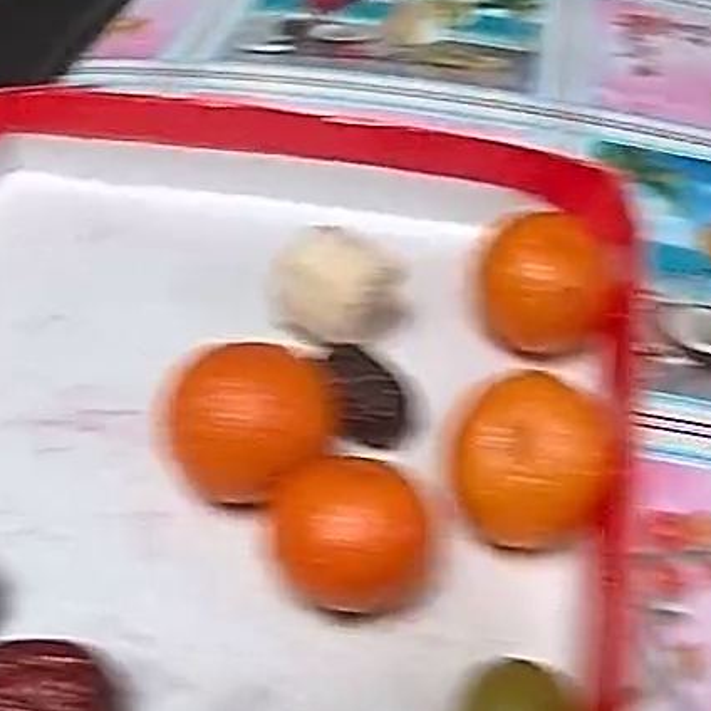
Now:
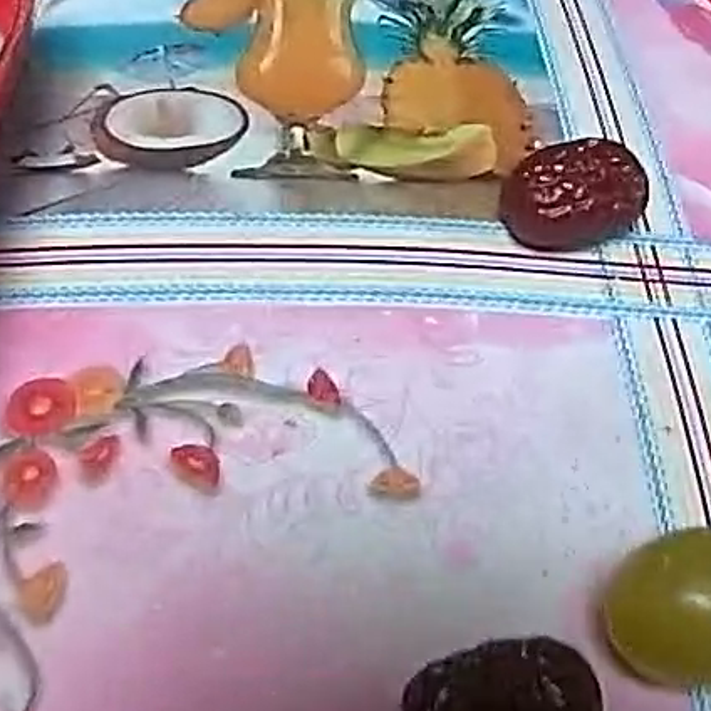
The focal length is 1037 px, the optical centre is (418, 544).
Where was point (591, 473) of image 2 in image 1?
out of view
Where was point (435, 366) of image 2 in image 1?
out of view
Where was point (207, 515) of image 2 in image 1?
out of view
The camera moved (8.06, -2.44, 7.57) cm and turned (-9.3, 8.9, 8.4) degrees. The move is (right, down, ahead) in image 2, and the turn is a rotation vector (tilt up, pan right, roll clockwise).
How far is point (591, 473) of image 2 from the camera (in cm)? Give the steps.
Match in image 1: out of view, so can't triangulate
Depth: about 17.0 cm
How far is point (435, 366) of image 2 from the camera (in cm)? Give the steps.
Match in image 1: out of view, so can't triangulate
Depth: about 17.7 cm
